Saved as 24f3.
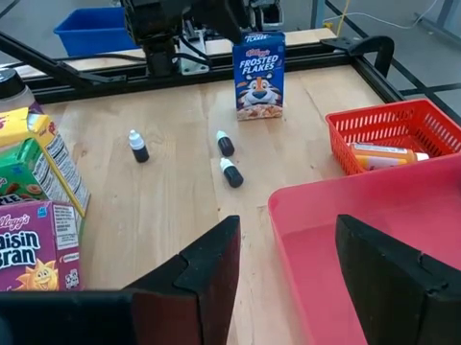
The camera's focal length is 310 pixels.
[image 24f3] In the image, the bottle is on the left.
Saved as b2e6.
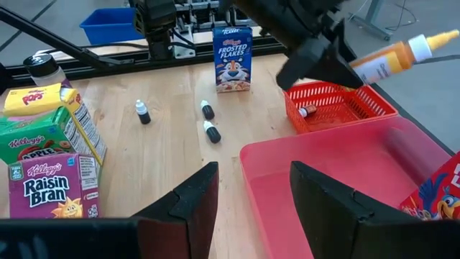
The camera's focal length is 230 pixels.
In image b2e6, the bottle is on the right.
